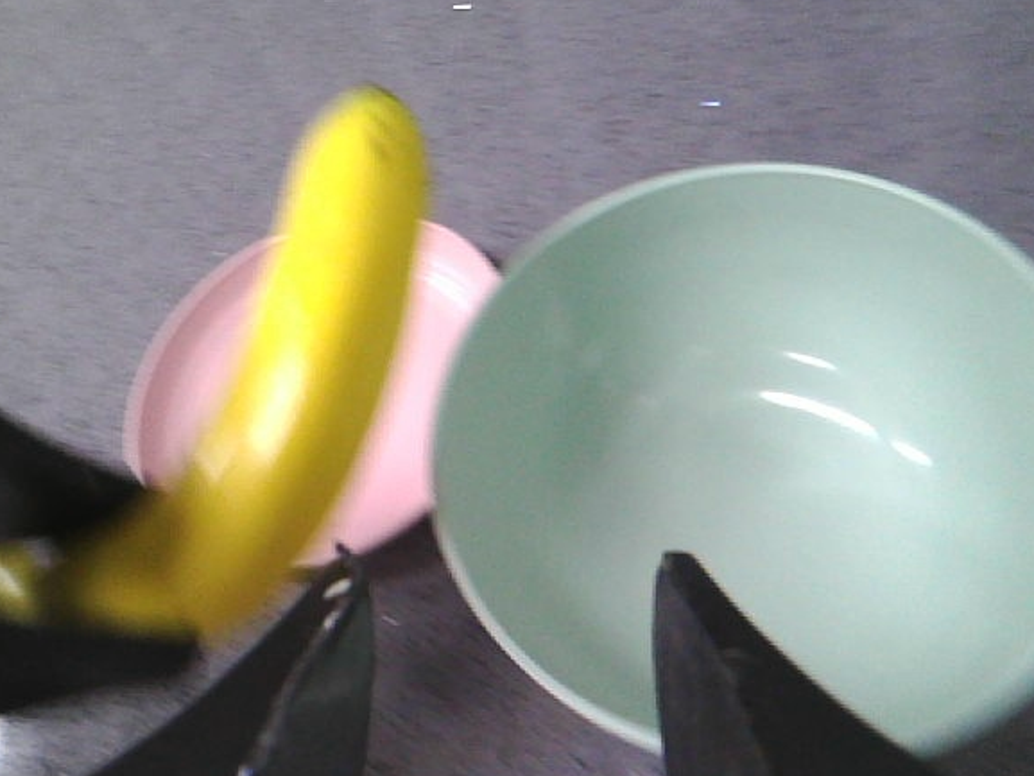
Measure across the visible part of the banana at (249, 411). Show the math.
Physical size ≈ 12.8 cm
Endpoints: (75, 622), (425, 198)
Size in pixels = √((425 − 75)² + (622 − 198)²) = 550 px
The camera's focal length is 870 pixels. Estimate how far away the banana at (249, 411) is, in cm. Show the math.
Distance = focal length × physical size / size in pixels = 870 × 12.8 / 550 = 20.2 cm
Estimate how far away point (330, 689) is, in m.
0.091
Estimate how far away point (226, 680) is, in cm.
8.4
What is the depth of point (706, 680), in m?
0.086
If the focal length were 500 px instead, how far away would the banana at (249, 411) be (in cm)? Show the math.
Distance = focal length × physical size / size in pixels = 500 × 12.8 / 550 = 11.6 cm
